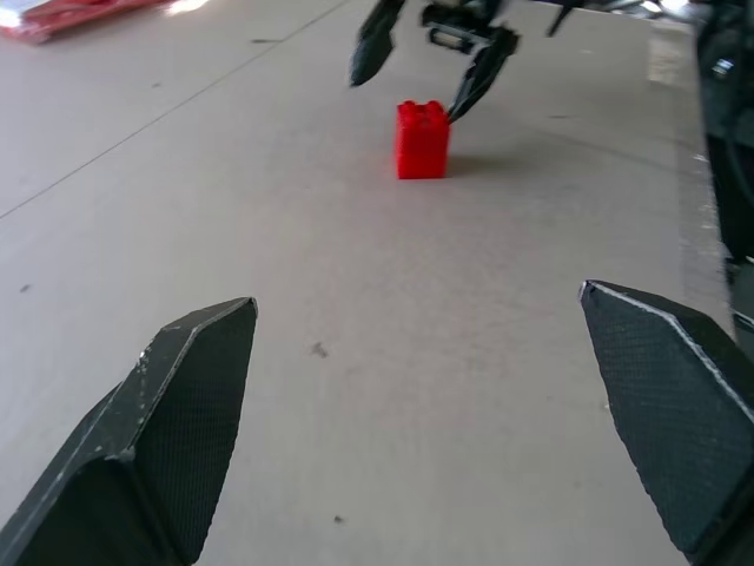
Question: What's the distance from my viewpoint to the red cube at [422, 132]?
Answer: approx. 11.2 inches

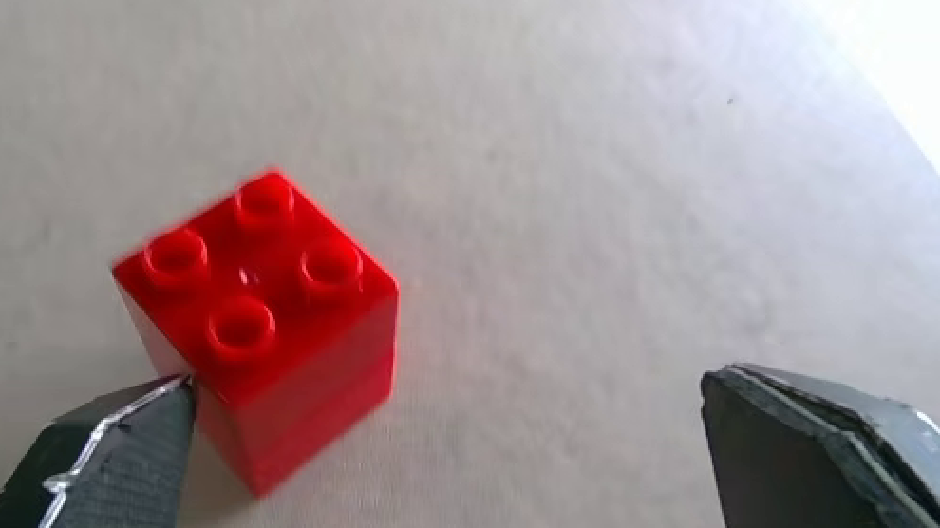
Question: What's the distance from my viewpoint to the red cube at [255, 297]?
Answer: approx. 4.3 inches

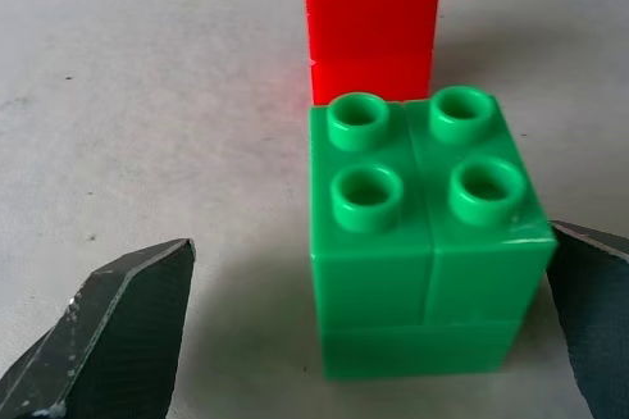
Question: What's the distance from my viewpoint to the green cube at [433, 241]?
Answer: approx. 2.7 inches

